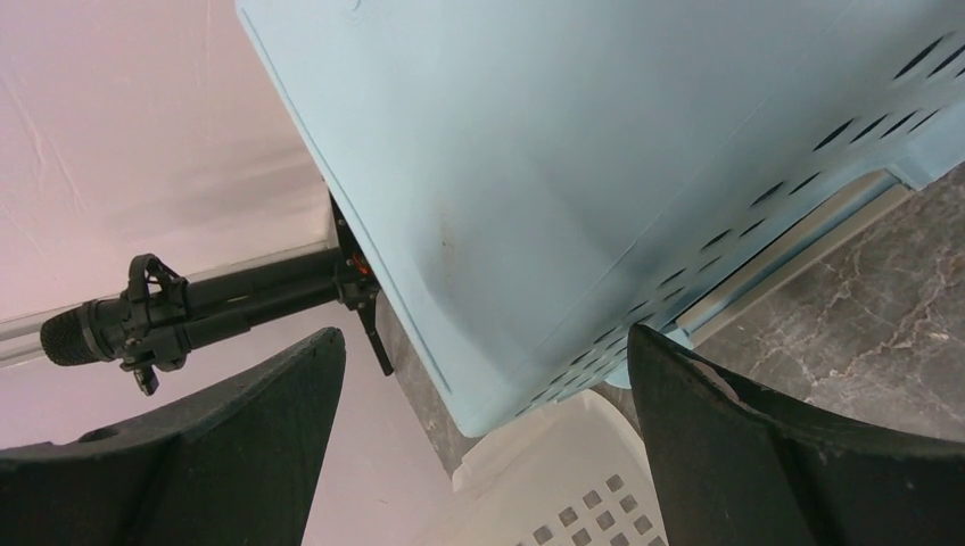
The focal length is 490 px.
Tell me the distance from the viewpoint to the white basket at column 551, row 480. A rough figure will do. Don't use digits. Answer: Twenty-three centimetres.
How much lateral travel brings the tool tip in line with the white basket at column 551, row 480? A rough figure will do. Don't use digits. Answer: Right: three centimetres.
